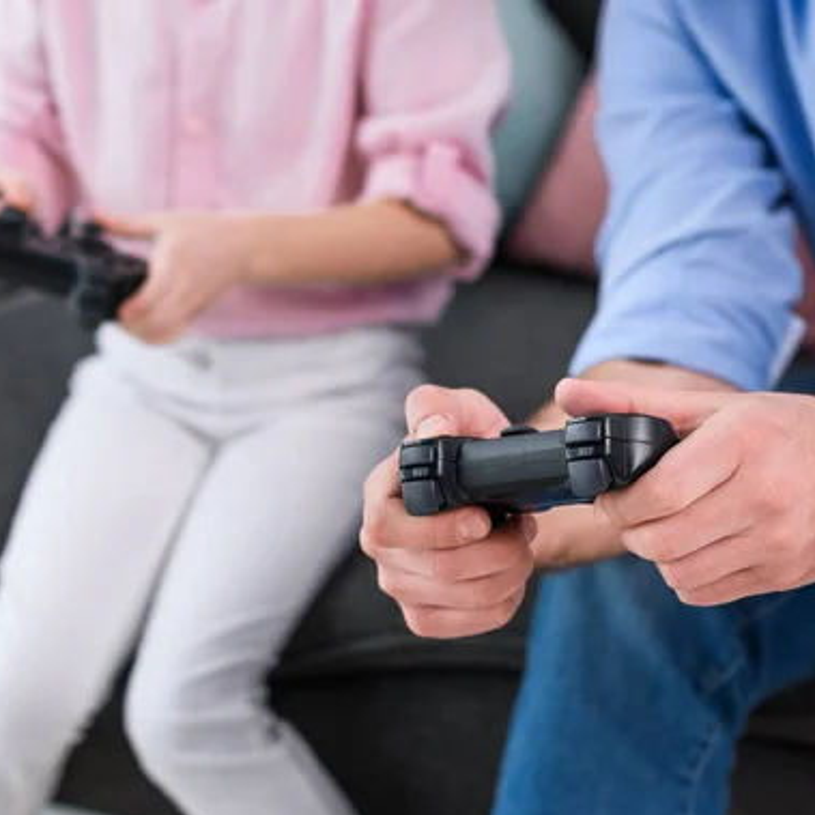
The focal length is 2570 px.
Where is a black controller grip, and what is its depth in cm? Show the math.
Pixel: (532, 465)
Edge pixels: (403, 484), (676, 441)
Size in pixels = sqrt((676 - 403)^2 + (484 - 441)^2) = 276 px
True size ≈ 15.0 cm
Distance = focal length * true size / size in pixels = 2570 * 15.0 / 276 = 139.7 cm
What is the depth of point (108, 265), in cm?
187.2
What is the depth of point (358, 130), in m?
2.03
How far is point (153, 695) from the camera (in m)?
1.88
